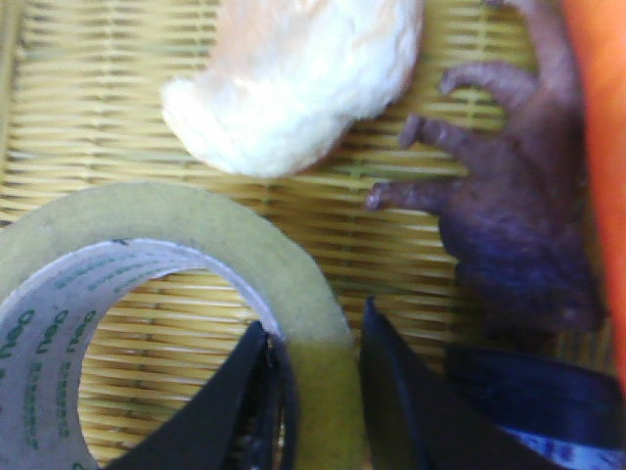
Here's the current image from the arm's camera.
What is the depth value of the spot at <507, 340>? Answer in a sentence.
Answer: From the lens, the spot at <507, 340> is about 0.152 meters away.
Estimate the distance between the camera and the spot at <164, 335>. Answer in a sentence.
Answer: The range from the camera to the spot at <164, 335> is 0.178 meters.
How much farther away does the spot at <603, 224> sit than the spot at <245, 360>? Answer in a sentence.
Answer: How much farther the spot at <603, 224> is than the spot at <245, 360> from the camera: 0.032 meters.
Of the spot at <246, 423> and the spot at <120, 148>, which is a longer way from the camera? Answer in a sentence.
Answer: Of the spot at <246, 423> and the spot at <120, 148>, the more distant from the viewpoint is the spot at <120, 148>.
What is the distance between the camera and the spot at <376, 362>? Answer in a sentence.
Answer: In this image, the depth of the spot at <376, 362> is roughly 0.094 meters.
Let me check the distance from the spot at <164, 335> to the spot at <246, 423>. Answer in a sentence.
Answer: The segment joining the spot at <164, 335> and the spot at <246, 423> has a length of 0.110 meters.
